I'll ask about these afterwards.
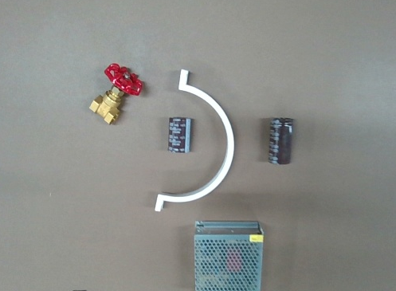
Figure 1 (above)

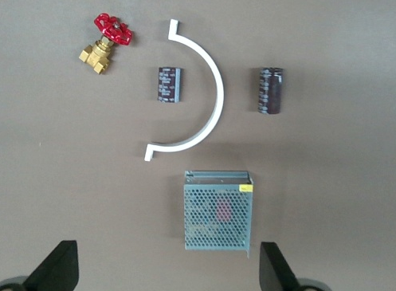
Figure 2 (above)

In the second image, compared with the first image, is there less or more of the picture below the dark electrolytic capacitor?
more
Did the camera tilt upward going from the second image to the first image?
yes
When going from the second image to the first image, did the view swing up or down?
up
